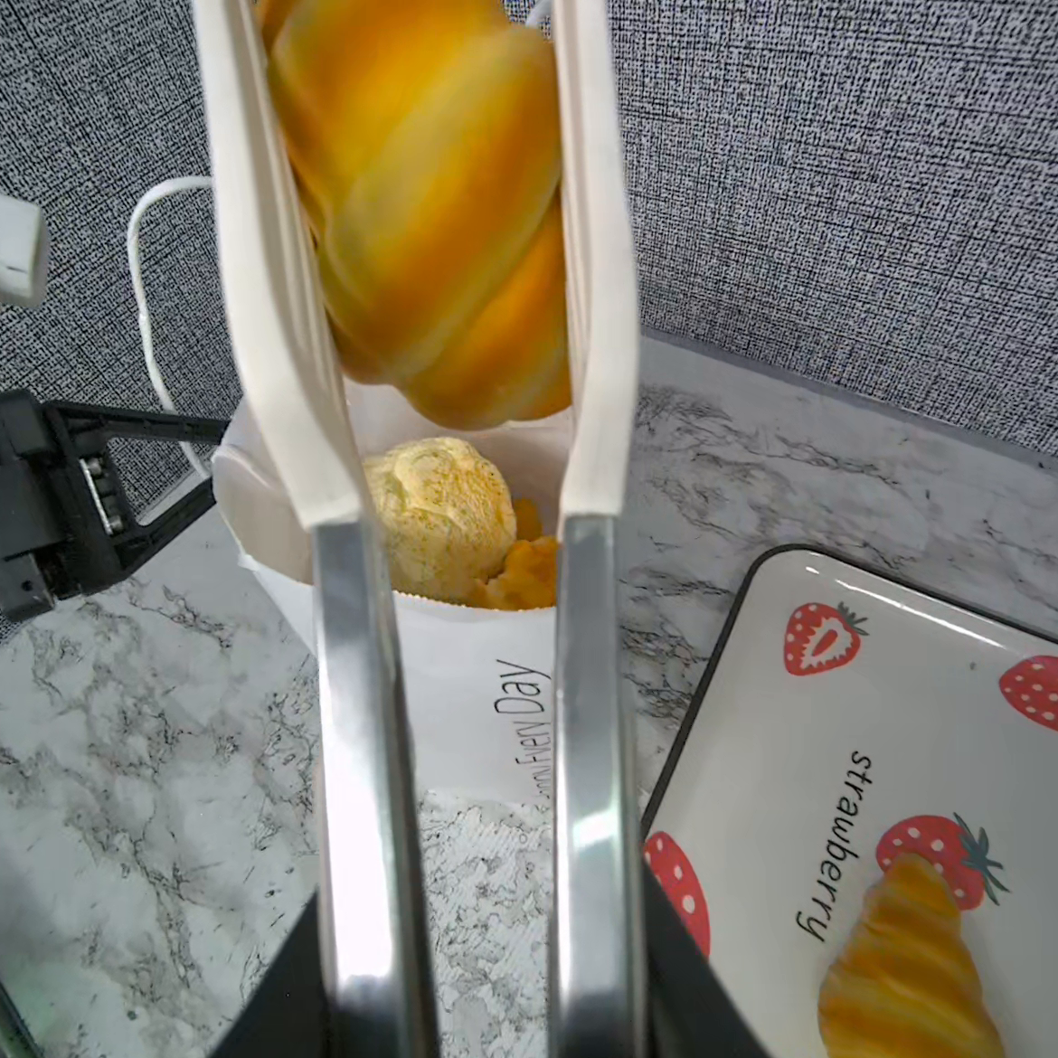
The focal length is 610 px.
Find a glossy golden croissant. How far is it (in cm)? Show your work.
Position in the image: (904, 1023)
Endpoints: (819, 1007), (973, 965)
Apparent size = √((973 - 819)² + (1007 - 965)²) = 160 px
Physical size ≈ 7.7 cm
Distance = focal length × physical size / apparent size = 610 × 7.7 / 160 = 29.4 cm
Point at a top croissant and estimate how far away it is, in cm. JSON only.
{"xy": [416, 88], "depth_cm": 9.5}
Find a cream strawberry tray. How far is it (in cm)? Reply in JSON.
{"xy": [892, 725], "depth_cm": 39.5}
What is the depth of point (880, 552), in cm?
46.7
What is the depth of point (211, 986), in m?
0.372
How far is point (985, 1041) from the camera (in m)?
0.278
